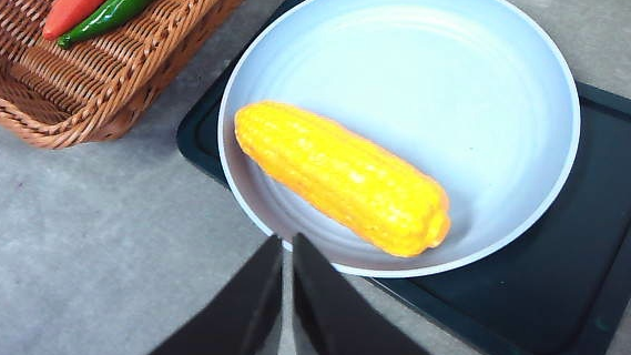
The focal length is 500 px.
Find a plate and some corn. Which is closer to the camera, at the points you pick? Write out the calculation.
Plate: at (433, 68), depth ≈ 31.7 cm
Corn: at (366, 188), depth ≈ 23.9 cm
Compare the depths: 23.9 < 31.7
Closer to the camera: corn
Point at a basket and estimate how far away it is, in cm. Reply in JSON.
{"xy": [58, 97], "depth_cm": 37.5}
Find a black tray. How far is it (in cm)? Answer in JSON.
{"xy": [540, 304], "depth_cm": 24.0}
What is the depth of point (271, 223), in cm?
26.6
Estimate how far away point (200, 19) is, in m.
0.322
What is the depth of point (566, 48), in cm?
31.3
